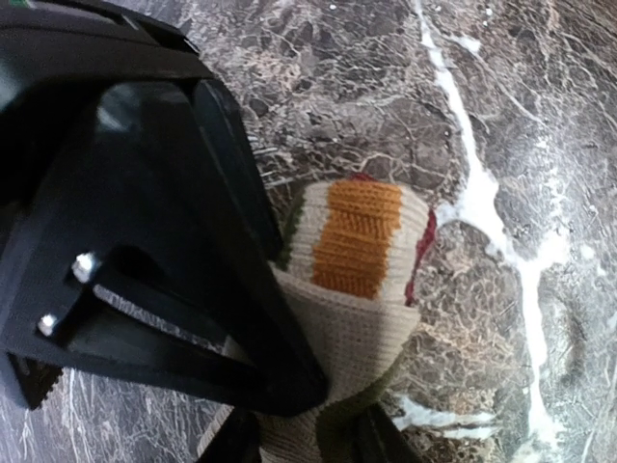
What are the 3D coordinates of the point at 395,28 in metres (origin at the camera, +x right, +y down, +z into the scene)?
(0.036, -0.077, 0.105)

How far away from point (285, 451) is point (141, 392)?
93 mm

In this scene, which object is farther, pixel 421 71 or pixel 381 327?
pixel 421 71

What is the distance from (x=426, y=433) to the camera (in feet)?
0.279

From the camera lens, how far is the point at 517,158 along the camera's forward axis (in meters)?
0.084

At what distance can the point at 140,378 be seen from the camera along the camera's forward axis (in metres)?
0.062

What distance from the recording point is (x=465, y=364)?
84 millimetres

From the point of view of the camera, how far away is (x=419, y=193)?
96 millimetres

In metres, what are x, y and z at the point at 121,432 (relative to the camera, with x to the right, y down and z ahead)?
(-0.099, 0.111, 0.142)

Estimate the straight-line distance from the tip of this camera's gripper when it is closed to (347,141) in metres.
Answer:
0.087

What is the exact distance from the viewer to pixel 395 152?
0.101m

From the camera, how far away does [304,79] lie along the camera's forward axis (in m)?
0.119

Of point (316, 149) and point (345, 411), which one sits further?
point (316, 149)

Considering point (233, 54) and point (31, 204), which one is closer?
point (31, 204)

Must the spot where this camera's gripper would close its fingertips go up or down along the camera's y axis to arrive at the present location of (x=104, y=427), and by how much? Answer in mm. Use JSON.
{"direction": "down", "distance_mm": 63}

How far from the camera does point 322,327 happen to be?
0.255ft

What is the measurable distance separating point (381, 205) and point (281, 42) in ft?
0.307

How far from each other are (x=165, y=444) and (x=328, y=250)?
0.425 ft

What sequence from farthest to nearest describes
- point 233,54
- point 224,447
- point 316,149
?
point 233,54
point 316,149
point 224,447

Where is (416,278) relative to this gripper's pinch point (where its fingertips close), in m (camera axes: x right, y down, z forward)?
(0.032, -0.041, 0.001)

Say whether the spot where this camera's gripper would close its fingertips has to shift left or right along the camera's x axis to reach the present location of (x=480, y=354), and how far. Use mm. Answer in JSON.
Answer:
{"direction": "right", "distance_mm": 50}

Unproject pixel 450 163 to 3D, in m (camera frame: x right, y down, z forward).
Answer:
(0.046, -0.021, 0.093)

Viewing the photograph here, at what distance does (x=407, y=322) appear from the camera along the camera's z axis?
0.258 ft

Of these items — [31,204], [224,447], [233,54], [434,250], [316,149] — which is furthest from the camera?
[233,54]
